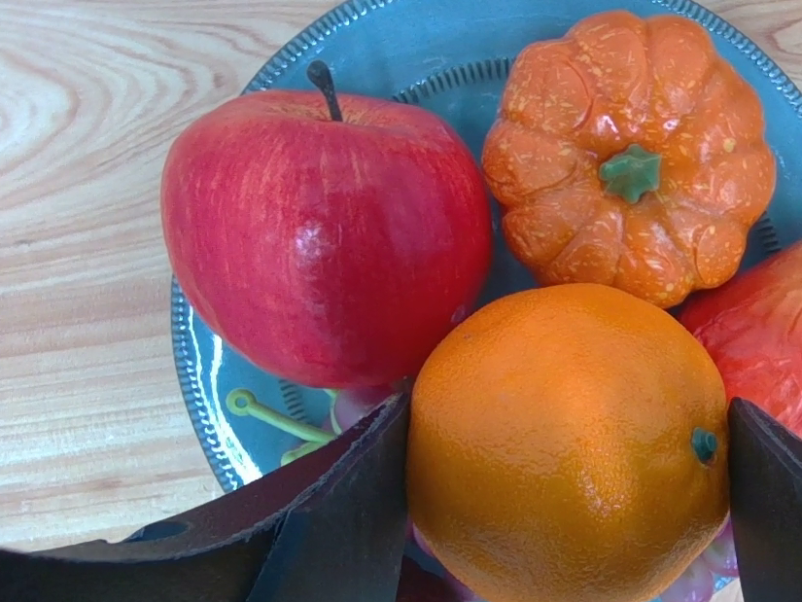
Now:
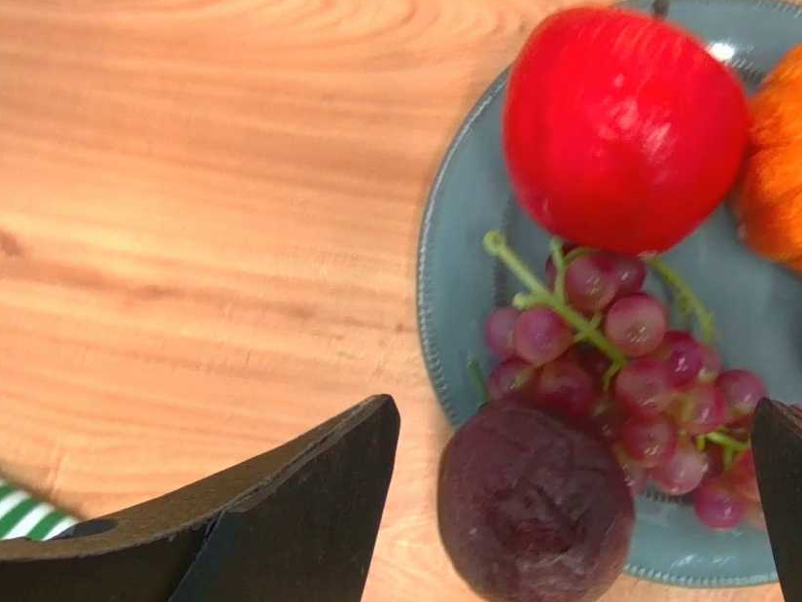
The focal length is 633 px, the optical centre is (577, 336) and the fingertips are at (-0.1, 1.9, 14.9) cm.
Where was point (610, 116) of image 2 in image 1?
[270, 282]
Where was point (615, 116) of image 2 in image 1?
[276, 280]
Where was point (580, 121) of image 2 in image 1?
[242, 296]
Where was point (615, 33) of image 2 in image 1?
[238, 180]
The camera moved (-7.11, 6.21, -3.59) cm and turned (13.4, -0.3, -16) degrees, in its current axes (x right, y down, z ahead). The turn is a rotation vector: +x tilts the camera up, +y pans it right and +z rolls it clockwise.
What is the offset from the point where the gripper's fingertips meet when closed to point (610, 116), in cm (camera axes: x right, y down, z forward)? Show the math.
Same point in image 1: (270, 282)
Lens distortion: small
Without the rotation = (270, 282) rotated by (-13.4, 0.3, 16) degrees = (283, 347)
Disparity in x = 283 − 610 = -327 px
Pixels from centre = 283 − 577 = -294 px
Depth = (focal length × move right − pixels from centre × move ahead) ÷ disparity = (633 × (-7.11) − (-294) × (-3.59)) ÷ (-327) = (-4500.63 − 1055.46) ÷ (-327) = -5556.09 ÷ (-327) = 17.0 cm
Right of the camera = (x − centre x) × depth ÷ focal length = (610 − 577) × 17.0 ÷ 633 = 0.9 cm
Down from the camera = (y − centre y) × depth ÷ focal length = (116 − 336) × 17.0 ÷ 633 = -5.9 cm
From the fingertips = (right, down, depth) − fingertips = (0.9, -5.9, 17.0) − (-0.1, 1.9, 14.9) = (1.0, -7.8, 2.1) cm
Between the fingers? no
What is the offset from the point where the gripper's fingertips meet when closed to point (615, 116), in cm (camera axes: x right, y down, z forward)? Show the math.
Same point in image 1: (276, 280)
Lens distortion: small
Without the rotation = (276, 280) rotated by (-13.4, 0.3, 16) degrees = (289, 347)
Disparity in x = 289 − 615 = -326 px
Pixels from centre = 289 − 577 = -288 px
Depth = (focal length × move right − pixels from centre × move ahead) ÷ disparity = (633 × (-7.11) − (-288) × (-3.59)) ÷ (-326) = (-4500.63 − 1033.92) ÷ (-326) = -5534.55 ÷ (-326) = 17.0 cm
Right of the camera = (x − centre x) × depth ÷ focal length = (615 − 577) × 17.0 ÷ 633 = 1.0 cm
Down from the camera = (y − centre y) × depth ÷ focal length = (116 − 336) × 17.0 ÷ 633 = -5.9 cm
From the fingertips = (right, down, depth) − fingertips = (1.0, -5.9, 17.0) − (-0.1, 1.9, 14.9) = (1.1, -7.8, 2.1) cm
Between the fingers? no
